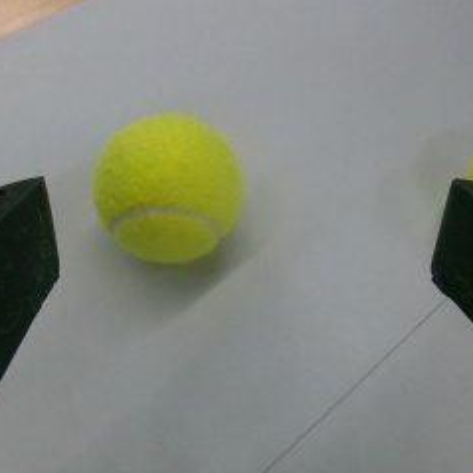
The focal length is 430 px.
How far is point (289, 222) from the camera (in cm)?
22.7
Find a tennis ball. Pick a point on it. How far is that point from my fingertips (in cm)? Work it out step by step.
Where the fingertips would meet: at (236, 216), depth ≈ 10.8 cm
Tennis ball: at (167, 183), depth ≈ 16.4 cm
Forward = object depth - fingertip depth = 16.4 - 10.8 = 5.6 cm
Right of the fingertips ≈ -2.4 cm
Down from the fingertips ≈ -1.5 cm
Straight-line distance = √(forward² + right² + down²) = √(5.6² + (-2.4)² + (-1.5)²) = 6.3 cm
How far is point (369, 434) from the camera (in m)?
0.181
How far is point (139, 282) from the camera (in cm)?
20.9
